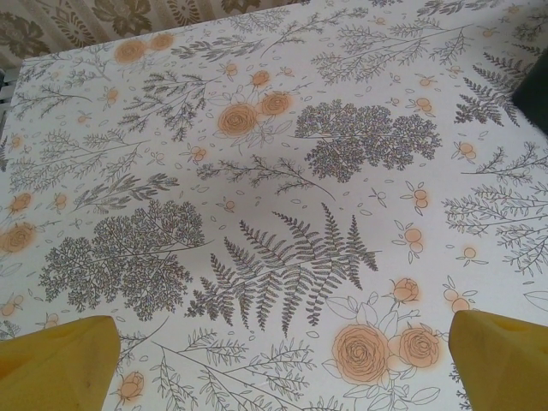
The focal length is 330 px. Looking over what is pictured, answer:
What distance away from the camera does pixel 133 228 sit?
307 mm

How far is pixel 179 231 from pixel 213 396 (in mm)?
136

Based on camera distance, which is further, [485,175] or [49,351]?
[485,175]

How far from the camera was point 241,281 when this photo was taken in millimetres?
273

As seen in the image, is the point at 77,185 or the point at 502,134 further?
the point at 77,185

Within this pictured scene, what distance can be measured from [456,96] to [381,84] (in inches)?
2.77

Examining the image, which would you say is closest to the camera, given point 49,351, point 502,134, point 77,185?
point 49,351

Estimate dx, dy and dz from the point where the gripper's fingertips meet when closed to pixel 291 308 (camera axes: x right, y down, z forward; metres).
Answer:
(0.010, 0.045, 0.165)

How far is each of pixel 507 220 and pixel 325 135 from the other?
0.17 metres

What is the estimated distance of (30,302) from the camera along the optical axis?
29.3cm

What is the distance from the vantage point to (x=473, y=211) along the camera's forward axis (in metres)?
0.27

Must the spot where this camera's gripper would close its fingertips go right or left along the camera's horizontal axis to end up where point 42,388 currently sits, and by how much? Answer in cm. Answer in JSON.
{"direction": "left", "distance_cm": 4.8}

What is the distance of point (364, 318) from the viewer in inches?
9.78

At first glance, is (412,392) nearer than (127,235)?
Yes

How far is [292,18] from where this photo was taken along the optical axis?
384mm

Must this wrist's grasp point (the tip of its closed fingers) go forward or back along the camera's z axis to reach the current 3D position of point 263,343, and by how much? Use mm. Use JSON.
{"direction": "forward", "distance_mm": 158}

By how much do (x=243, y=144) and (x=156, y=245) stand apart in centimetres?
12.4

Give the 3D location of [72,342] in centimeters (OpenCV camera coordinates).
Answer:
(-4.6, 3.1, 7.5)

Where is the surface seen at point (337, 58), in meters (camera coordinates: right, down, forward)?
(0.064, -0.156, 0.351)

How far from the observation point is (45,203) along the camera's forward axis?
1.090 ft

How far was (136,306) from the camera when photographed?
0.28 metres

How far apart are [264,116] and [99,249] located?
0.20 m

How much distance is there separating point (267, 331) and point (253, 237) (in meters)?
0.08

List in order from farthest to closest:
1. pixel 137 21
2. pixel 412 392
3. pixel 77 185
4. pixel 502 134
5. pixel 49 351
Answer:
pixel 137 21
pixel 77 185
pixel 502 134
pixel 412 392
pixel 49 351

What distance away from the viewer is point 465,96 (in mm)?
311

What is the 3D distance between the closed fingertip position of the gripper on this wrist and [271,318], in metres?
0.17

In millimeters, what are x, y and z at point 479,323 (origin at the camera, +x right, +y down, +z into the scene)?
(49, 29, 80)
